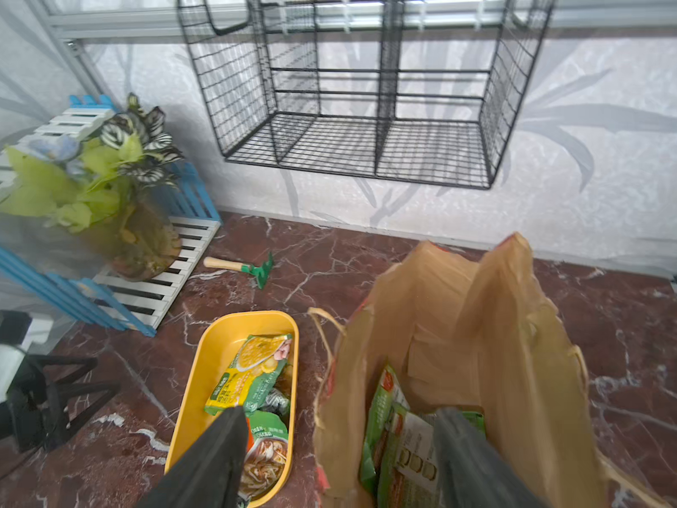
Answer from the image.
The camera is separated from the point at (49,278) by 46.6 cm.
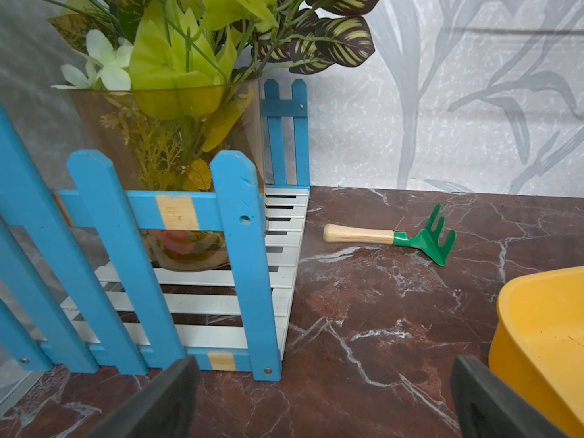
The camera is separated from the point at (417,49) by 38.9 cm.
